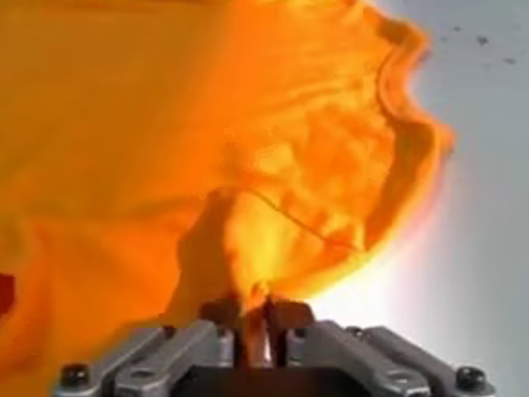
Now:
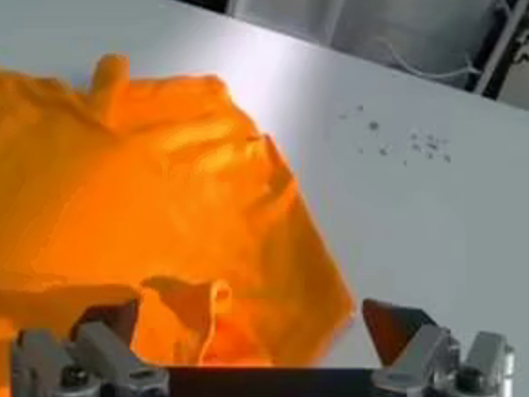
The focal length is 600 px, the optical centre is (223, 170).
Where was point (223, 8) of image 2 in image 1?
hidden
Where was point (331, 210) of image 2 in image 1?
[493, 130]
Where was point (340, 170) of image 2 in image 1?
[475, 90]
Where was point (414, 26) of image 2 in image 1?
out of view
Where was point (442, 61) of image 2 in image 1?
hidden
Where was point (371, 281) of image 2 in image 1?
out of view
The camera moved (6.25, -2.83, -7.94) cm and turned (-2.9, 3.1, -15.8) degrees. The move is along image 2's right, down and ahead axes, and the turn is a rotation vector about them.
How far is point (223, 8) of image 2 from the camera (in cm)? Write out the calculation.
Match in image 1: hidden, so can't triangulate
Estimated depth ~ 170.7 cm
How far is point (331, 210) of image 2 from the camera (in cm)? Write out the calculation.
Match in image 1: (493, 130)
Lens distortion: small
With the camera's turn undone = (493, 130) rotated by (2.9, -3.1, 15.8) degrees = (460, 170)
Shift in x = 460 - 331 = 129 px
Pixels from centre = 460 - 223 = 237 px
Depth = (focal length * move right - pixels from centre * move ahead) / shift = (600 * 6.25 - 237 * (-7.94)) / 129 = (3750 - (-1881.78)) / 129 = 5631.78 / 129 = 43.7 cm
